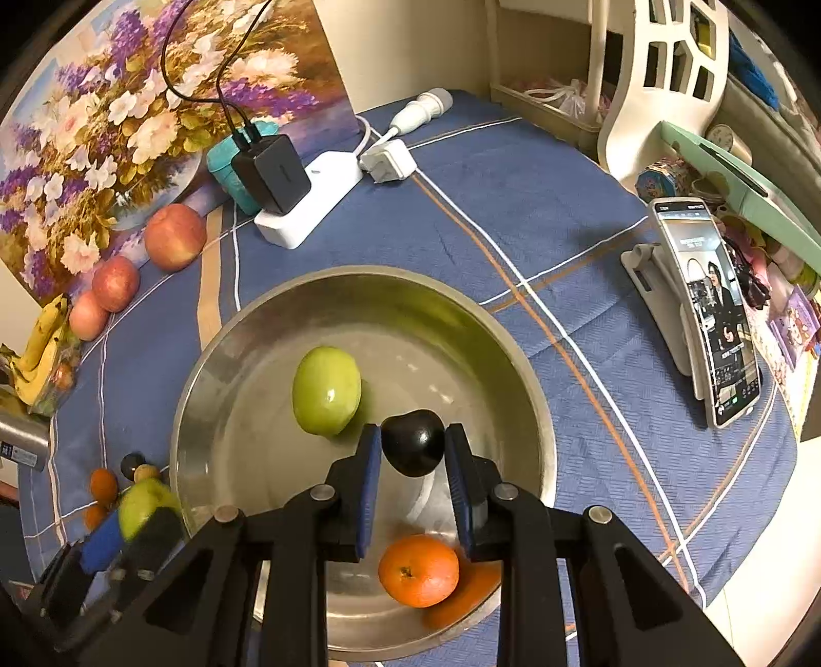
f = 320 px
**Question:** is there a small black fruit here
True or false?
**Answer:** True

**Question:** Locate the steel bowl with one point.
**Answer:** (216, 349)

